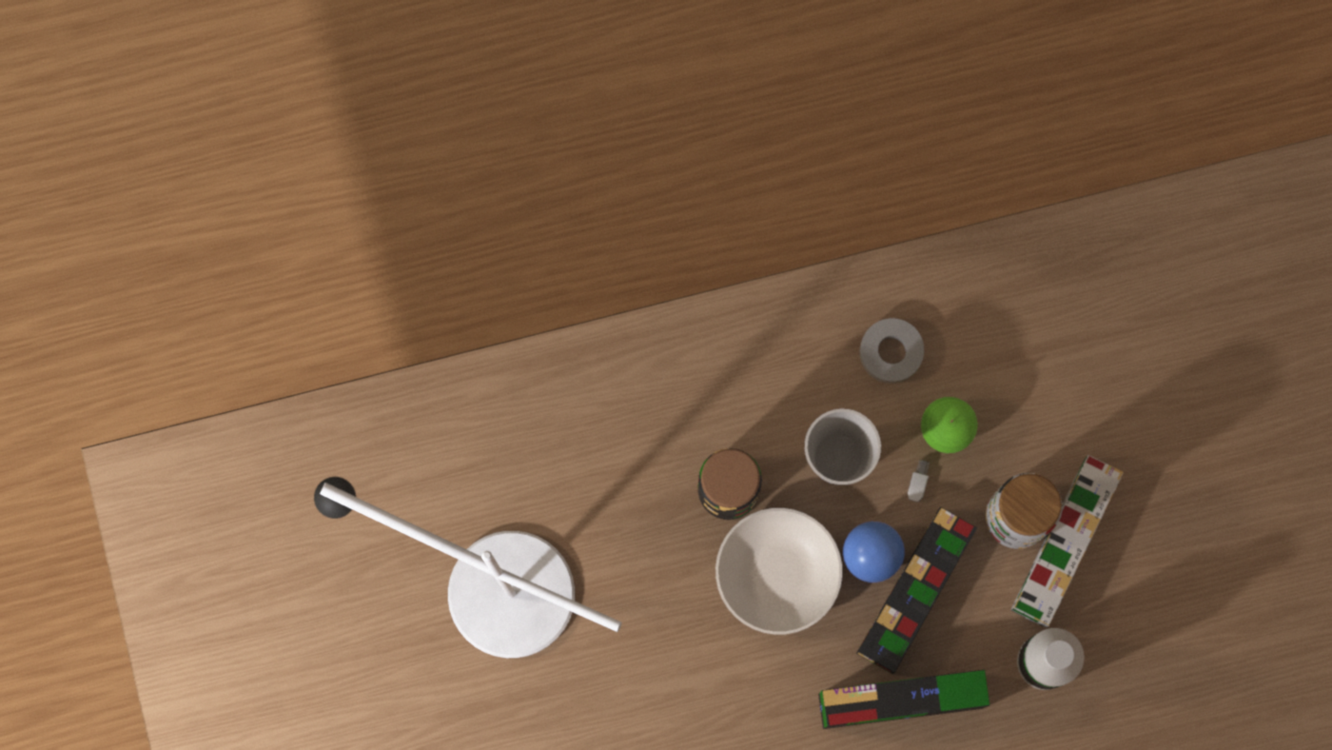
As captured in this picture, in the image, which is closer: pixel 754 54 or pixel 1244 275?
pixel 1244 275

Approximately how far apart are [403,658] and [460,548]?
1.188ft

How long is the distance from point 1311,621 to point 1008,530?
374 mm

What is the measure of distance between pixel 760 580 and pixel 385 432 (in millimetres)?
446

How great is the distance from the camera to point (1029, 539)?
138.21 inches

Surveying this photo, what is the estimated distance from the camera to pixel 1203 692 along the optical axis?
3.605 m

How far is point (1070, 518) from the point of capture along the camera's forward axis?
11.791ft

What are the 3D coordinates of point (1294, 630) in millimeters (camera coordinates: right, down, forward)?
(691, 281, 3614)

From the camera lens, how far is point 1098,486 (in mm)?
3599

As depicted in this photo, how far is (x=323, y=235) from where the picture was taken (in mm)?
4405

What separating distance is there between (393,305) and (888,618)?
3.522ft

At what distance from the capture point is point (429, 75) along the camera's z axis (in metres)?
4.436

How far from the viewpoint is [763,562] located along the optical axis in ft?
11.881

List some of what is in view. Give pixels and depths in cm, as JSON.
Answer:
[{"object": "box", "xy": [904, 699], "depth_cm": 351.5}]

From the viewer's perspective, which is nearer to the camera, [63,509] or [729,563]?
[729,563]

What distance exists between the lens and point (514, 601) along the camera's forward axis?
3606 millimetres

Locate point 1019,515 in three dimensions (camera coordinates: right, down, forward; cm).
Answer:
(37.6, 14.9, 349.4)

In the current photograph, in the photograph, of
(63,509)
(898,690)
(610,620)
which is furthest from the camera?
(63,509)
